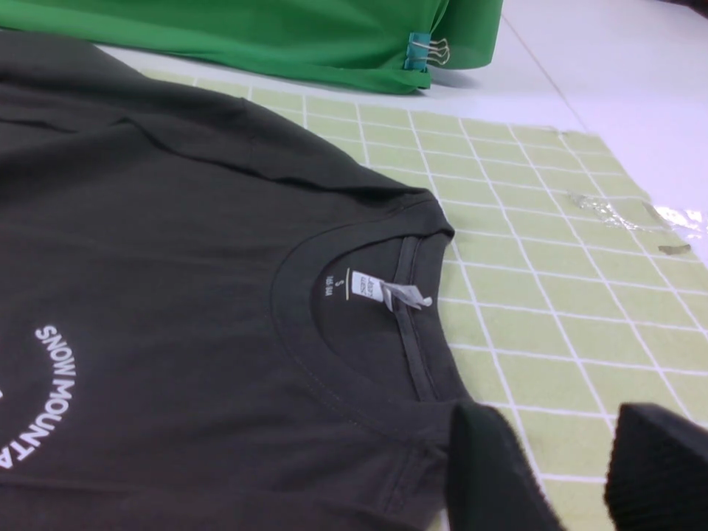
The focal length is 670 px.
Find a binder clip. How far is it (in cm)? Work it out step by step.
Position in the image: (427, 52)
Edges: (425, 71), (430, 34)
Apparent size = sqrt((430 - 425)**2 + (71 - 34)**2) = 37 px
Actual size ~ 3.3 cm
Distance = focal length * actual size / apparent size = 670 * 3.3 / 37 = 59.8 cm
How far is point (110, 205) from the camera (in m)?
0.391
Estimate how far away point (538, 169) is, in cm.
52.4
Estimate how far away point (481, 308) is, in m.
0.375
